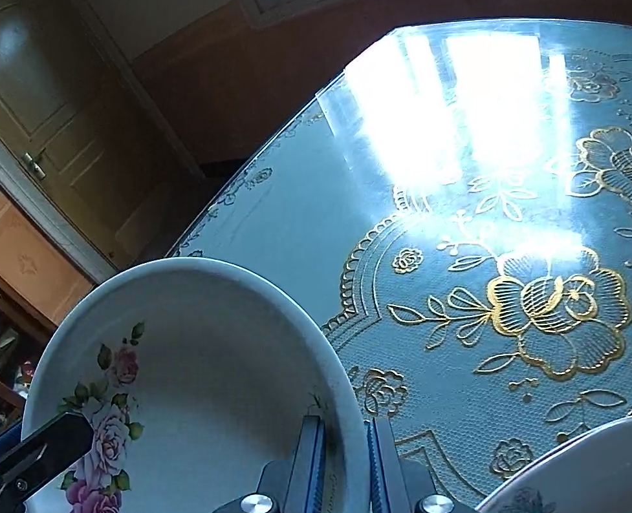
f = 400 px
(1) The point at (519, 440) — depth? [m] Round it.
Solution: 0.15
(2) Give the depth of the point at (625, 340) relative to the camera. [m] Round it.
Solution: 0.15
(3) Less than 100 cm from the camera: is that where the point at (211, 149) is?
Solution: No
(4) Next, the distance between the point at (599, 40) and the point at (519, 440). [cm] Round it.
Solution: 57
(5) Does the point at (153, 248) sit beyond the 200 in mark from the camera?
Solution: No
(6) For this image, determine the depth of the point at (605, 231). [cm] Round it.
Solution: 20
